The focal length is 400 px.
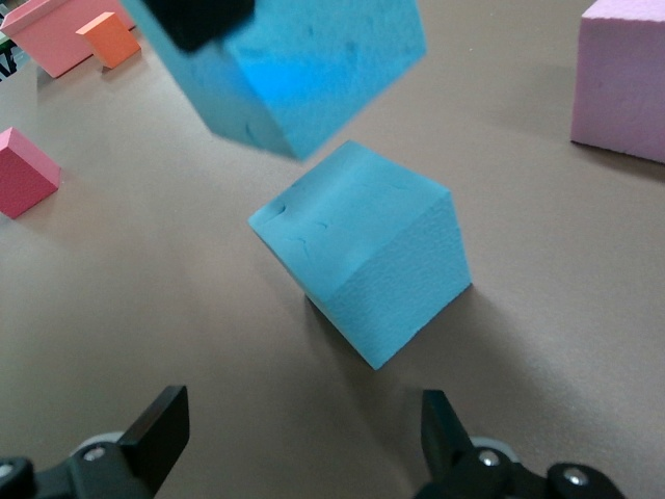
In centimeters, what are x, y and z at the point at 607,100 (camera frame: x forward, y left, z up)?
(18.8, -12.8, 7.1)

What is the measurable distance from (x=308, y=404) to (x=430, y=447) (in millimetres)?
64

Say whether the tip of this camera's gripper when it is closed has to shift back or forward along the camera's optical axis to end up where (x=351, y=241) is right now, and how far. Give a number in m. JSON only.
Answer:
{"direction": "back", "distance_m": 0.021}

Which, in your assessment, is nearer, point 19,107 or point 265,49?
point 265,49

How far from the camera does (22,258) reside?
36.9cm

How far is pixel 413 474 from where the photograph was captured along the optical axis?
14.9 cm

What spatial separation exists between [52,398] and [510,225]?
0.282m

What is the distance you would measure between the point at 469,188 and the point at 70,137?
1.763ft

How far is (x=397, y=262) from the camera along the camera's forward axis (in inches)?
5.73

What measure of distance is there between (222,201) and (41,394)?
6.72 inches

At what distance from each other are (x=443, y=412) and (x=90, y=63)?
0.889 metres

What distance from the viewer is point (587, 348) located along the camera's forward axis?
15.3cm

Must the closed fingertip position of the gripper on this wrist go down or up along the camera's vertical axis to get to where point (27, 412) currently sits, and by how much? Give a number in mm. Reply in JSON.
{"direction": "down", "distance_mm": 39}

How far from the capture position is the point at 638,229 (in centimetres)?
17.4

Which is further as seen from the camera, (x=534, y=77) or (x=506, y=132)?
(x=534, y=77)

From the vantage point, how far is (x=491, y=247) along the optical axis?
19.5 cm

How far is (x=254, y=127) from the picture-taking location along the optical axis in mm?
120

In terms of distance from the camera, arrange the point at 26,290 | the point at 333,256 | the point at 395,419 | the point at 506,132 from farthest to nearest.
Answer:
the point at 26,290 → the point at 506,132 → the point at 395,419 → the point at 333,256

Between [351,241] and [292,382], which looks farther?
[292,382]

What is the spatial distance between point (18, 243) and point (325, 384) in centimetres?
37.9

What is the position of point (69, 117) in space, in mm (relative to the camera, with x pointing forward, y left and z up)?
(588, 393, 196)

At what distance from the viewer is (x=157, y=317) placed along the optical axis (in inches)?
9.92

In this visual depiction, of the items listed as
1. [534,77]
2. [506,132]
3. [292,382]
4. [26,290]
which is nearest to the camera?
[292,382]

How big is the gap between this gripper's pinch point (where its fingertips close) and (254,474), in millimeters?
43

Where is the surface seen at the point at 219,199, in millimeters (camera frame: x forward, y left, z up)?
(309, 89, 40)

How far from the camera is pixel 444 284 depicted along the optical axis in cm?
17.1

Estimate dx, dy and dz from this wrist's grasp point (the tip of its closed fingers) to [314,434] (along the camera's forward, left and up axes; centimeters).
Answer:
(0.8, -0.2, -1.8)
